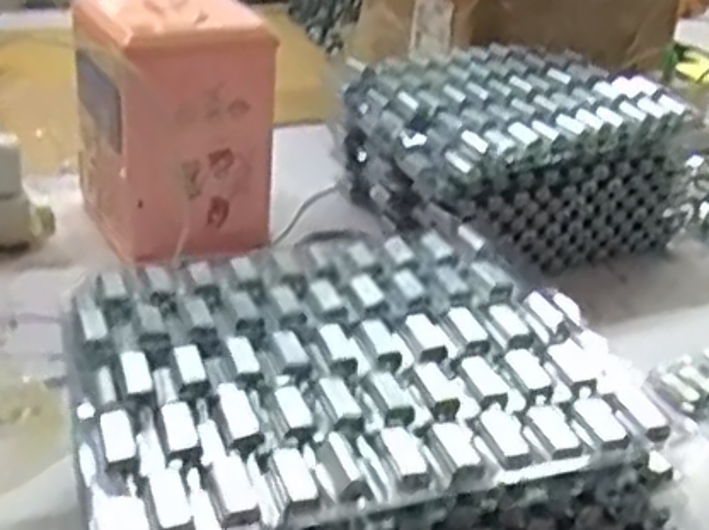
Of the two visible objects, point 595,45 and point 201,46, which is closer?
point 201,46

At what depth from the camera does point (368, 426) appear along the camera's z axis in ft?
1.37

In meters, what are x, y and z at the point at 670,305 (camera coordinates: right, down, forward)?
(0.248, 0.032, 0.757)

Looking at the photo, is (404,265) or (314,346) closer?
(314,346)

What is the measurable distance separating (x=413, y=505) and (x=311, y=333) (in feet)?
0.38

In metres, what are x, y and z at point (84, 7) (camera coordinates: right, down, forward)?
(-0.194, -0.185, 0.691)

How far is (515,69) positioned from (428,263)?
1.165ft

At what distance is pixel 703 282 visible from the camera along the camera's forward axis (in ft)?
2.58

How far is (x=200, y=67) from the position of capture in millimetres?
685

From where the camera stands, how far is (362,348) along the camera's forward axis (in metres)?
0.47

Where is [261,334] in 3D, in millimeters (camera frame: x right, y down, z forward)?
(-45, 34, 476)

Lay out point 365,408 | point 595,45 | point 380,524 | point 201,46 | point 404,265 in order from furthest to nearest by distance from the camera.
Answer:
1. point 595,45
2. point 201,46
3. point 404,265
4. point 365,408
5. point 380,524

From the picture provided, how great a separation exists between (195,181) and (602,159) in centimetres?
31.7

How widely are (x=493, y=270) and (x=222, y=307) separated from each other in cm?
15.6

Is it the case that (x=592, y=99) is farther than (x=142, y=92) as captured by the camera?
Yes

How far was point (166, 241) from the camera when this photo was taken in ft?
2.41

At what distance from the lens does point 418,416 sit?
16.83 inches

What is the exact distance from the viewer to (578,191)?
760 mm

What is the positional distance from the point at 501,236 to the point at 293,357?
1.048 feet

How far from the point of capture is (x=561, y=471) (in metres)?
0.41

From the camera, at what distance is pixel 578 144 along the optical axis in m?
0.73

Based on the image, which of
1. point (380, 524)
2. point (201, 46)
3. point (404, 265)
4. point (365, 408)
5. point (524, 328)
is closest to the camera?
point (380, 524)

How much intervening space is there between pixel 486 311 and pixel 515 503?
124 mm
